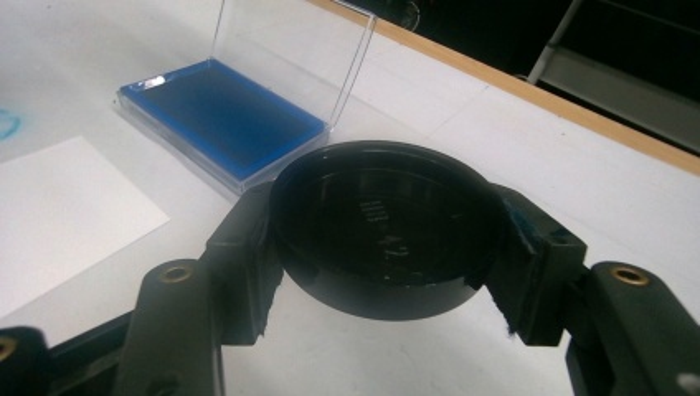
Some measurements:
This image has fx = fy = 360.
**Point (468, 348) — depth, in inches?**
roughly 7.0 in

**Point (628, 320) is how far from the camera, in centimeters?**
roughly 5.0 cm

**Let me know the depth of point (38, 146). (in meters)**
roughly 0.231 m

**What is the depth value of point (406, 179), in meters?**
roughly 0.094 m

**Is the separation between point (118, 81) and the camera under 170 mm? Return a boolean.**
false

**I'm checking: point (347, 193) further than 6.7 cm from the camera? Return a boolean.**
true

